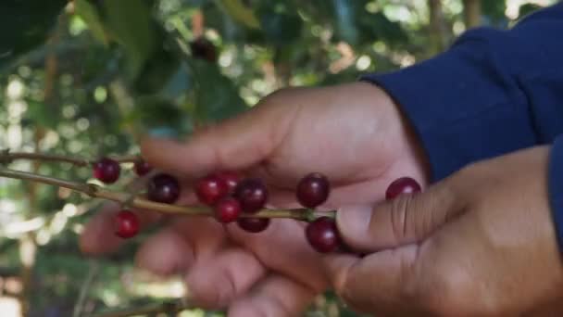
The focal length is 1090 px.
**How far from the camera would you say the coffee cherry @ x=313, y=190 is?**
Approx. 42.7 cm.

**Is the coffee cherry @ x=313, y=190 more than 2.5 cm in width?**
No.

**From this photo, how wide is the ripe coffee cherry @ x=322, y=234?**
Approx. 1.4 cm.

